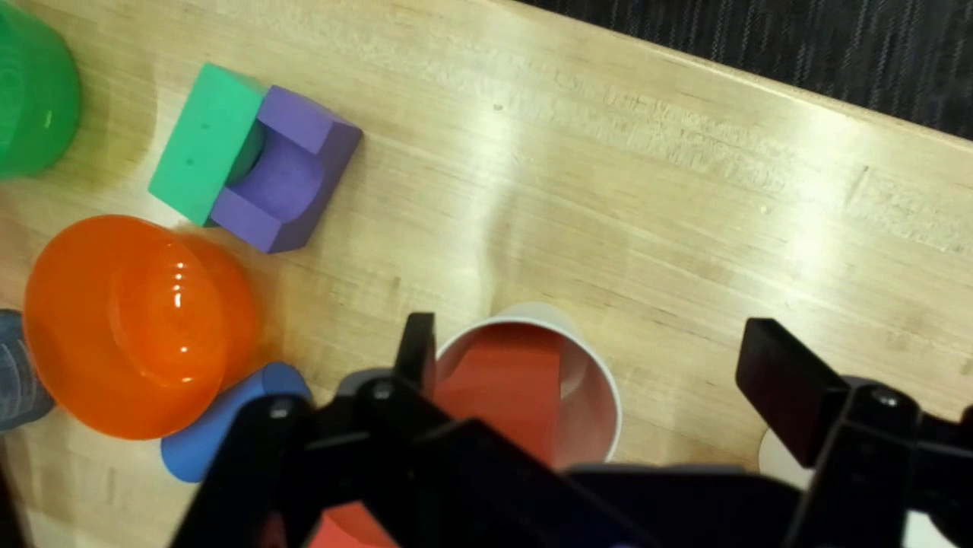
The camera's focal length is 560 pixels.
Identify the one closer to the camera: the orange bowl @ 137,327 or the green block @ 210,144. the green block
What's the real length of the green block @ 210,144, longest dimension (millimeters)? Roughly is fine. 78 millimeters
Please tell me the depth of the blue cylinder @ 205,434 as seen from the camera. Report lengths in millimeters. Roughly is fine. 297 millimeters
